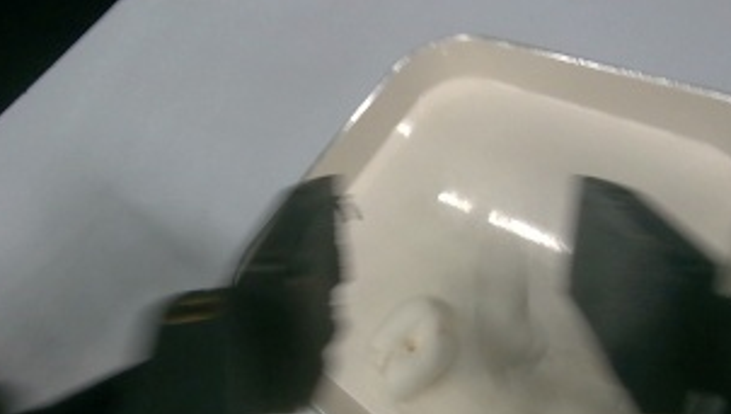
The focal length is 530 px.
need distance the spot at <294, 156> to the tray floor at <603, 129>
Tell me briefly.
Straight line: 13.9 cm.
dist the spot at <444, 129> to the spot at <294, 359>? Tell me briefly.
It comes to 15.9 cm.
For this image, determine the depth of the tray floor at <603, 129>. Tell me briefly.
It's 18.7 cm away.
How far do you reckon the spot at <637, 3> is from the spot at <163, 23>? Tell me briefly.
Looks like 31.8 cm.
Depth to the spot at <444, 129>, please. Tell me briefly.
Roughly 22.0 cm from the viewpoint.
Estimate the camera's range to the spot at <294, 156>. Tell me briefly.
Roughly 25.4 cm.
